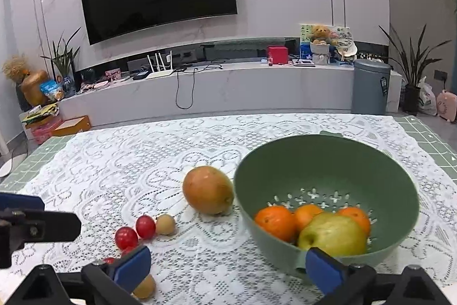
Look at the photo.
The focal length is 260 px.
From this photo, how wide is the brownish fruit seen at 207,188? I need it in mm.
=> 68 millimetres.
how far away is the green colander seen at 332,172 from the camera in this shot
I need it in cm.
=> 33.0 centimetres.
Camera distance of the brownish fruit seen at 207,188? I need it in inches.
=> 12.2 inches.
